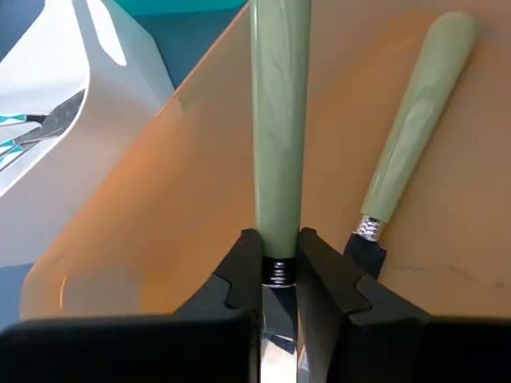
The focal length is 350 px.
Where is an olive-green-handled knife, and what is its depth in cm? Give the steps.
Position in the image: (452, 32)
Edges: (389, 132), (425, 146)
Size in the image = √((425 − 389)² + (146 − 132)²) = 39 px
Physical size ≈ 1.6 cm
Distance from the camera = focal length × physical size ÷ size in the image = 350 × 1.6 ÷ 39 = 14.4 cm
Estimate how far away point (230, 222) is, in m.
0.200
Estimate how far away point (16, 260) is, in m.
0.243
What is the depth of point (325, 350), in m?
0.074
